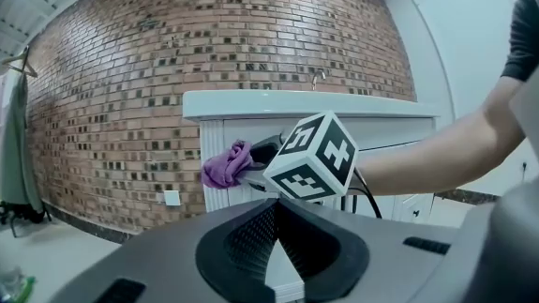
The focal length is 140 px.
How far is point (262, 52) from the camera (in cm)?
78.9
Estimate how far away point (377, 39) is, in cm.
103.3
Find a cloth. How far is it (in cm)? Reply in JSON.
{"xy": [225, 167], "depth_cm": 21.2}
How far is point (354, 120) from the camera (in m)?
0.36
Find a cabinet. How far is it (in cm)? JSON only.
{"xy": [257, 134], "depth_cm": 30.0}
